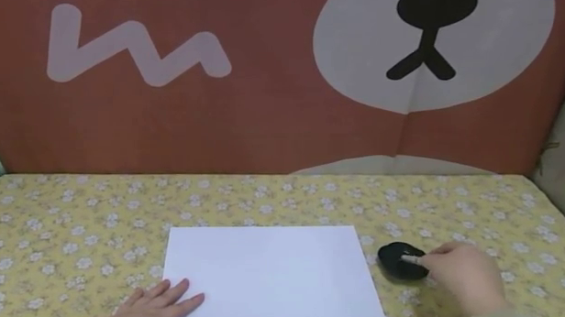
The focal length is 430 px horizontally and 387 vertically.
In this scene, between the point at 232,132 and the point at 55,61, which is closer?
the point at 55,61

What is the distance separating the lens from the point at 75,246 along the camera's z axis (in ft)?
2.109

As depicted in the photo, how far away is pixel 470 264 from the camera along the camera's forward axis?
51.2 cm

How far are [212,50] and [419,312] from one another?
50.4cm

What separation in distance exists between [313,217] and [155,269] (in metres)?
0.275

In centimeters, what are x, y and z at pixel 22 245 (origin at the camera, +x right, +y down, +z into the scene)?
(-41.2, 15.4, 63.9)

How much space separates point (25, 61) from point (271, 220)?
0.488 meters

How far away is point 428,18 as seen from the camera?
26.06 inches

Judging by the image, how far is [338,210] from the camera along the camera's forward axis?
0.756 m

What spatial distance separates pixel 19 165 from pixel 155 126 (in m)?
0.293

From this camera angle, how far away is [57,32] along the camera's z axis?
625 millimetres

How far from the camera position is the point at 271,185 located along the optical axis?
0.799 meters

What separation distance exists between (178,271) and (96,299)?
0.119 metres

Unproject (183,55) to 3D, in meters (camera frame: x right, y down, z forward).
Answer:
(-0.154, -0.177, 0.660)

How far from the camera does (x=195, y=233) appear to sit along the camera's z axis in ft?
2.250

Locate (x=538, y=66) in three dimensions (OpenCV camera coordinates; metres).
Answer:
(0.390, -0.158, 0.727)

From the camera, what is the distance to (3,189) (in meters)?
0.748

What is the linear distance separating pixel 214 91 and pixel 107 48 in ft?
0.607

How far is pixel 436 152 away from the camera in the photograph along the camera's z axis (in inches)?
32.82
